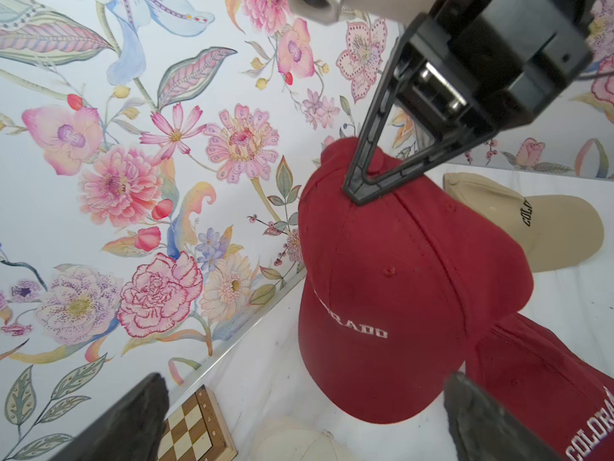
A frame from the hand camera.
Question: Which direction, right or left, would a robot push the red cap at pixel (418, 274) to get it to the tan cap at pixel (298, 457)?
Answer: left

Question: If someone slid the tan cap at pixel (298, 457) over to the red cap at pixel (418, 274), would it travel up or down in the frame?
Answer: up

Question: Quick one: is the tan cap at pixel (298, 457) farther from the lens than the red cap at pixel (418, 274), or closer?
Answer: farther

Question: Estimate the width of the red cap at pixel (418, 274): is it above 290 mm?
Answer: no

